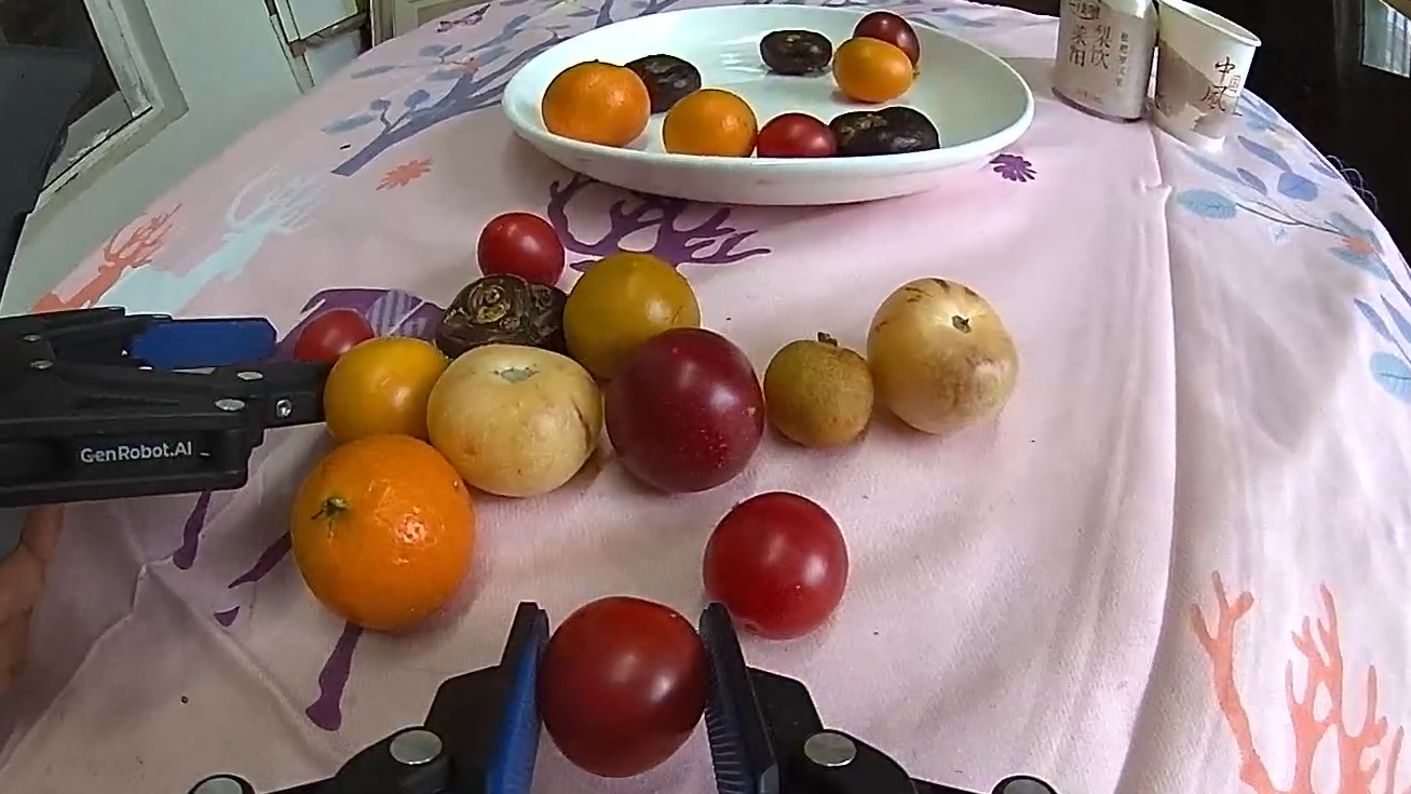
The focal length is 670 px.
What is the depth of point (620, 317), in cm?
17.1
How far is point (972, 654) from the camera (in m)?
0.12
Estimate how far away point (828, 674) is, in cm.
12.9
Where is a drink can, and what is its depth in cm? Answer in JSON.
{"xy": [1103, 63], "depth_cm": 26.0}
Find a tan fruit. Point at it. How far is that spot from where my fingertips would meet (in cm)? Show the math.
Where the fingertips would meet: at (630, 639), depth ≈ 12.9 cm
Tan fruit: at (815, 379), depth ≈ 15.5 cm
Forward = object depth - fingertip depth = 15.5 - 12.9 = 2.6 cm
Right of the fingertips ≈ 4.5 cm
Down from the fingertips ≈ -5.5 cm
Straight-line distance = √(forward² + right² + down²) = √(2.6² + 4.5² + (-5.5)²) = 7.6 cm
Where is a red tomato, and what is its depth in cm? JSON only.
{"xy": [623, 667], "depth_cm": 10.2}
